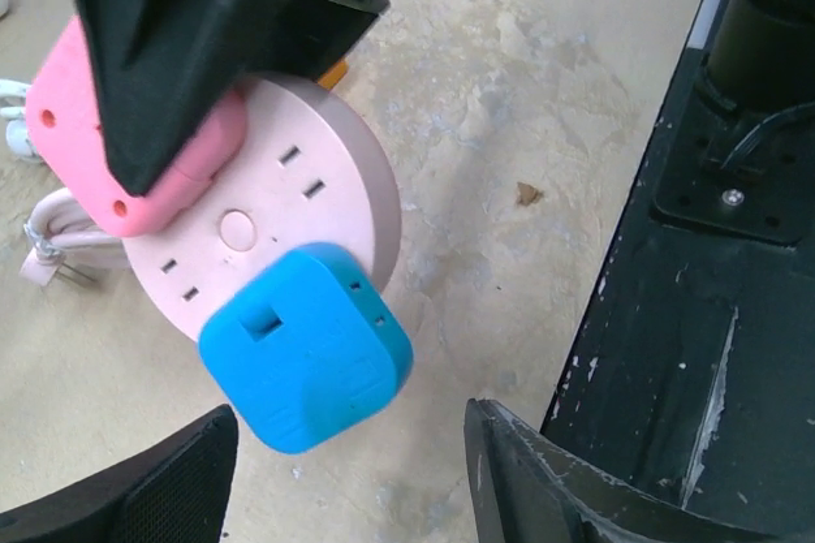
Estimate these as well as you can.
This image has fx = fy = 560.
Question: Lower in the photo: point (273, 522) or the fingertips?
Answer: In the photo, point (273, 522) appears lower than the fingertips.

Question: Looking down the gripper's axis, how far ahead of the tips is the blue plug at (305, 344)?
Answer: Approximately 2.7 cm.

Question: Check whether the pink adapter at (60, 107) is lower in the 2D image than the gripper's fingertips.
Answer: No.

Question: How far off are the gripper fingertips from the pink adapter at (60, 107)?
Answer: About 13.2 cm straight-line.

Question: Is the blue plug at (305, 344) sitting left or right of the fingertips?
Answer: Going by the photo, left.

